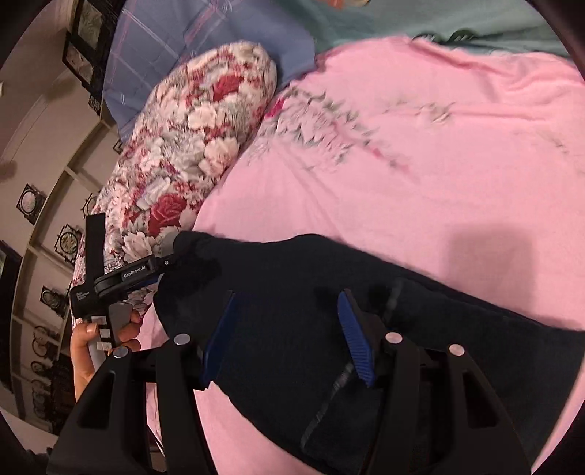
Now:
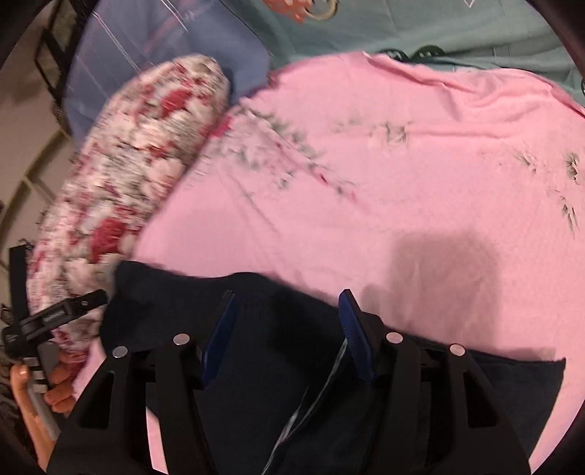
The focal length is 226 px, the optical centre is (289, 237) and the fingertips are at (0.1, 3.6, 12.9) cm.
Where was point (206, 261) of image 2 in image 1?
[268, 228]
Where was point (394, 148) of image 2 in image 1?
[439, 127]
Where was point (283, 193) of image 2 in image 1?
[341, 166]
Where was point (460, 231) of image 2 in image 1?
[499, 202]
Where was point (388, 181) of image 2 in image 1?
[436, 156]
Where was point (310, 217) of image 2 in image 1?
[367, 186]
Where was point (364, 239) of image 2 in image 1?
[415, 206]
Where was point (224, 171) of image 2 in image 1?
[282, 147]
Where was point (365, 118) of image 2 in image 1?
[412, 99]
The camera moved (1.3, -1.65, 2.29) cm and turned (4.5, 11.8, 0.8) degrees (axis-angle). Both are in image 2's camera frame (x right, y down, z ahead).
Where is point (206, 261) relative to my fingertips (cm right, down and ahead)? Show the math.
Same point in image 1: (268, 228)
Lens distortion: too large to triangulate
Estimated depth ≈ 24.3 cm
Right of the camera ≈ -9.5 cm
Down from the camera ≈ 2.7 cm
From the fingertips = (right, down, depth) - fingertips = (-9.5, 2.7, 24.3) - (0.1, 3.6, 12.9) = (-9.6, -0.9, 11.4) cm
Between the fingers? no
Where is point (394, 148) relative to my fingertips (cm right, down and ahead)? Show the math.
Same point in image 1: (439, 127)
Lens distortion: too large to triangulate
Estimated depth ≈ 21.3 cm
Right of the camera ≈ 11.4 cm
Down from the camera ≈ -9.8 cm
From the fingertips = (right, down, depth) - fingertips = (11.4, -9.8, 21.3) - (0.1, 3.6, 12.9) = (11.3, -13.4, 8.4) cm
Between the fingers? no
